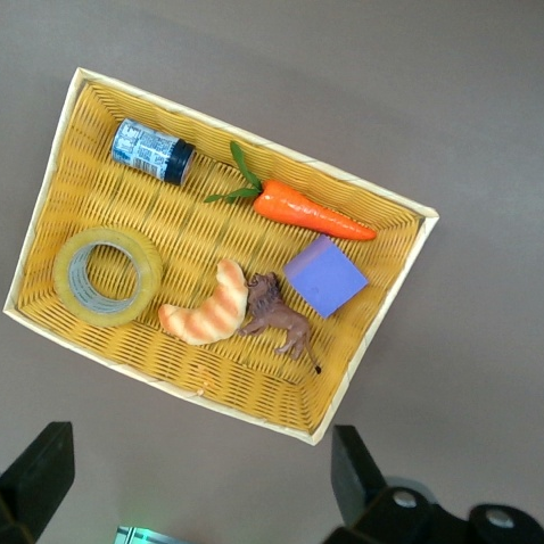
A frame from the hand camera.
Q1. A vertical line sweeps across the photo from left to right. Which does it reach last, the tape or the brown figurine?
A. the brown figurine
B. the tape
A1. A

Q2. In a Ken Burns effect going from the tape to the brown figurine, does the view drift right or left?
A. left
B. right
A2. B

